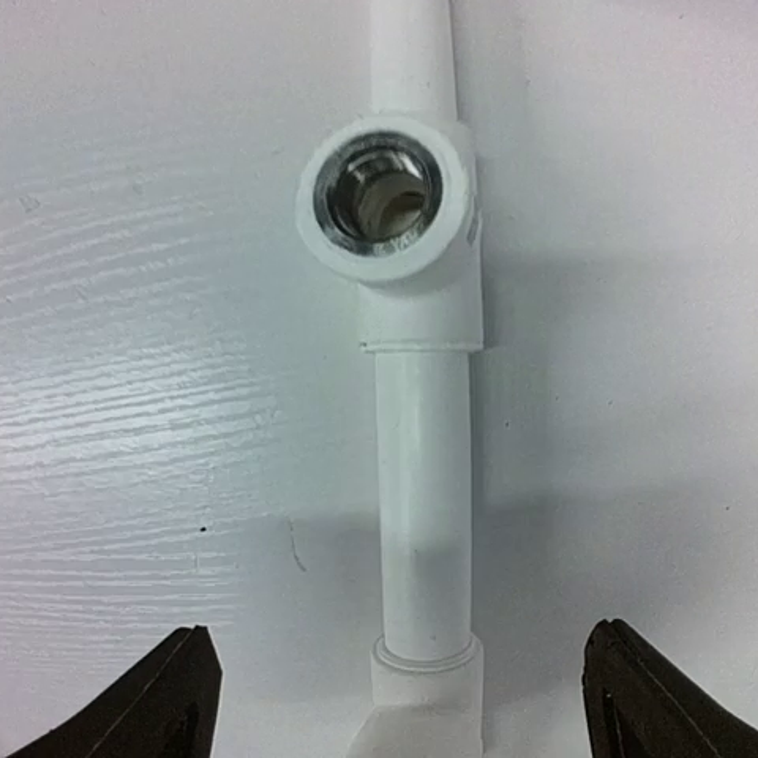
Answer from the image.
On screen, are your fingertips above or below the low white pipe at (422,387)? In the photo, the fingertips are below the low white pipe at (422,387).
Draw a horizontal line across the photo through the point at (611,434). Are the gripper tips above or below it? In the photo, the gripper tips are below the point at (611,434).
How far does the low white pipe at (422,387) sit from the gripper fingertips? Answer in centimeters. 6.8 cm in a straight line.
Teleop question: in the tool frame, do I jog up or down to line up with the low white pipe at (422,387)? It's up.
